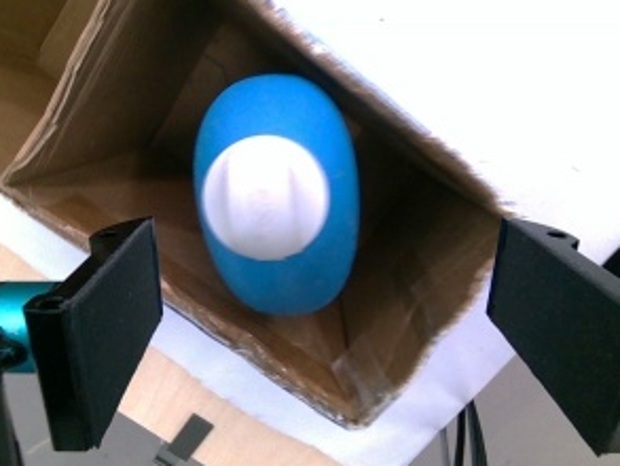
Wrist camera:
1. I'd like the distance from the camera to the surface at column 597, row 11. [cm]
about 28.7 centimeters
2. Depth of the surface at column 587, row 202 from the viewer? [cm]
about 31.7 centimeters
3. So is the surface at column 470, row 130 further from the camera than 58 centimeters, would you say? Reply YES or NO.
NO
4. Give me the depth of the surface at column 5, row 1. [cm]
about 24.4 centimeters
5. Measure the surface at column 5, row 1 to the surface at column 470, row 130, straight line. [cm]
about 28.6 centimeters
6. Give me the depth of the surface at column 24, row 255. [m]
about 0.335 meters
